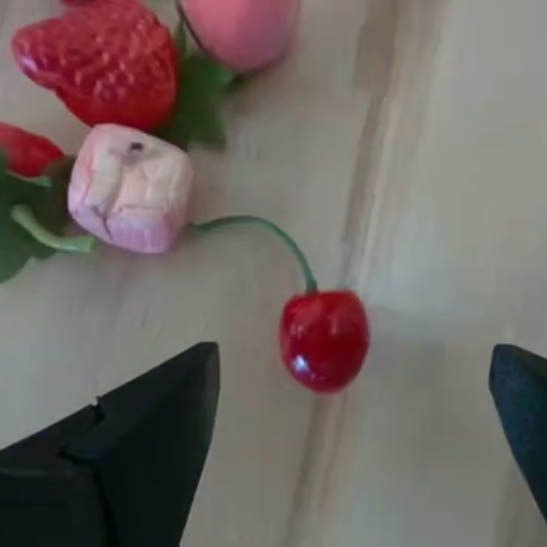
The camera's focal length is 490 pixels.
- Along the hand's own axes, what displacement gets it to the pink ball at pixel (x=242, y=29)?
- 2.7 cm left, 7.1 cm up and 3.2 cm forward
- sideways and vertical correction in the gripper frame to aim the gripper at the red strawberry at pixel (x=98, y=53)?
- 5.7 cm left and 6.5 cm up
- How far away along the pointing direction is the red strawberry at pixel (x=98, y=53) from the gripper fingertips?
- about 2.1 cm
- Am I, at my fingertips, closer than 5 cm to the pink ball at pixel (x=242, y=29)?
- no
